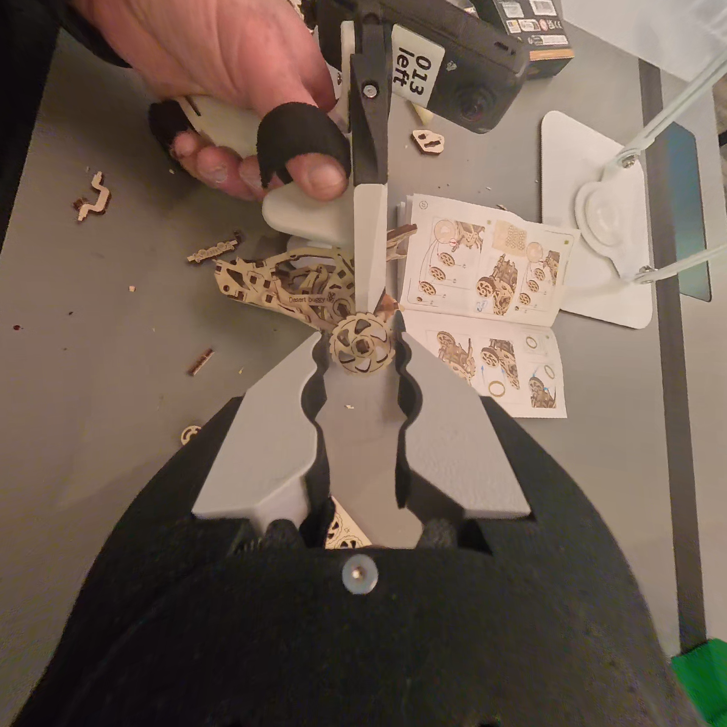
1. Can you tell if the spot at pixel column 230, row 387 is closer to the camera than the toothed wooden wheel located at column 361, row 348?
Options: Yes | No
No
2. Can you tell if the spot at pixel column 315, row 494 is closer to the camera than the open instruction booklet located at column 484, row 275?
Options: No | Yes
Yes
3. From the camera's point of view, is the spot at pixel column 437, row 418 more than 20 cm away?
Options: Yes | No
No
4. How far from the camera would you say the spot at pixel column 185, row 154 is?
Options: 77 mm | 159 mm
159 mm
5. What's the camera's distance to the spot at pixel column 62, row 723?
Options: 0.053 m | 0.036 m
0.036 m
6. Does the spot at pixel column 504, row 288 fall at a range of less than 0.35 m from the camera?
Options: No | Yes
Yes
